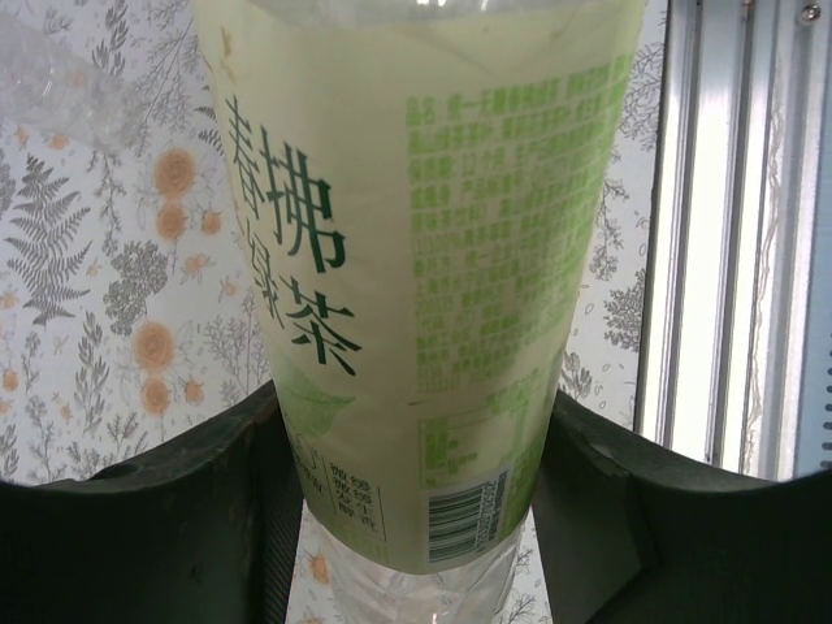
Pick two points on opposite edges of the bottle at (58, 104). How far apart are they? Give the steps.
Actual size: about 6.3 cm
Edge pixels: (50, 132), (74, 55)
Apparent size = sqrt((74 - 50)^2 + (132 - 55)^2) = 81 px
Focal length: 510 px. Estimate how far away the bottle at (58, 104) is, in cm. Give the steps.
Depth = focal length * actual size / apparent size = 510 * 6.3 / 81 = 39.7 cm
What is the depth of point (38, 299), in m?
0.461
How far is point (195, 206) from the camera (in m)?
0.419
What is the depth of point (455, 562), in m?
0.101
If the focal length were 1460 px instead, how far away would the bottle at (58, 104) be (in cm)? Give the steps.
Depth = focal length * actual size / apparent size = 1460 * 6.3 / 81 = 113.6 cm
